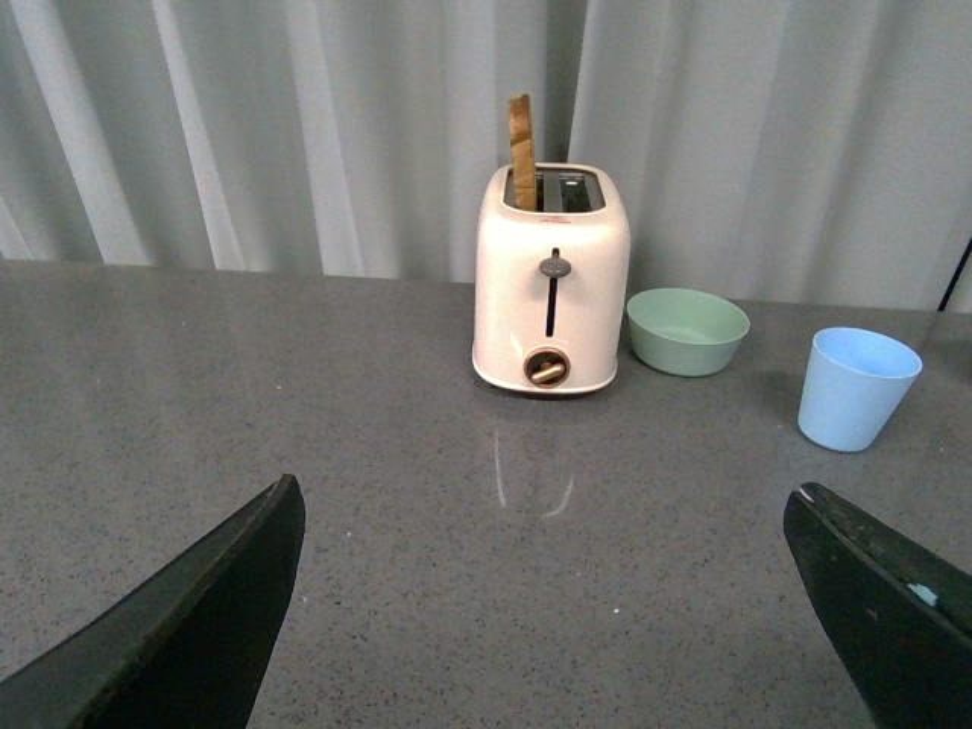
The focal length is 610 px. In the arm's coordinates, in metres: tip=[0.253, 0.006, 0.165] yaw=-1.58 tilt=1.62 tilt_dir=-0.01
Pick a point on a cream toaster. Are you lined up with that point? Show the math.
Cream toaster: at (549, 281)
Where the gripper would land if lowered vertically: below the image
Gap right in the image ≈ 0.045 m
Gap up in the image ≈ 0.380 m
Image right, in the arm's axes = (cos(yaw), sin(yaw)) = (cos(-1.58), sin(-1.58)) = (-0.009, -1.000)
Image up, in the arm's axes = (-sin(yaw), cos(yaw)) = (1.000, -0.009)
Move = gap right · image right + gap up · image up = 0.045 · (-0.009, -1.000) + 0.380 · (1.000, -0.009) = (0.380, -0.048) m
New position = tip + move = (0.253, 0.006) + (0.380, -0.048) = (0.633, -0.042) m
Distance to move = √(0.380² + (-0.048)²) = 0.383 m
Lined up (within 0.02 m)? 0.383 ≥ 0.02, so no
